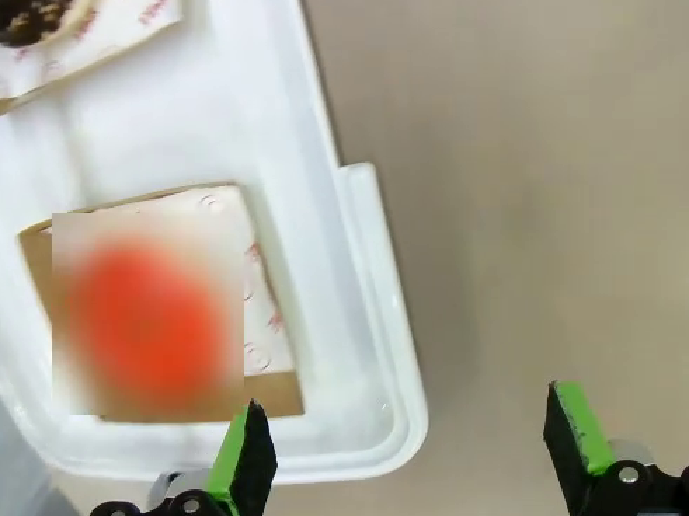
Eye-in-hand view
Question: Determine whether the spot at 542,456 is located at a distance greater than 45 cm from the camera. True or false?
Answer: False

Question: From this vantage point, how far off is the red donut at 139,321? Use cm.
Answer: Approximately 25.1 cm

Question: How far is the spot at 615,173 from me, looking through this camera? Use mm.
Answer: Approximately 229 mm

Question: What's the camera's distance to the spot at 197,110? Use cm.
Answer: Approximately 23.5 cm

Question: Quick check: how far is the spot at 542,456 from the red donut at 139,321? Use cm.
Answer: Approximately 26.2 cm

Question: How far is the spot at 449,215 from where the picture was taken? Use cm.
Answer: Approximately 24.8 cm

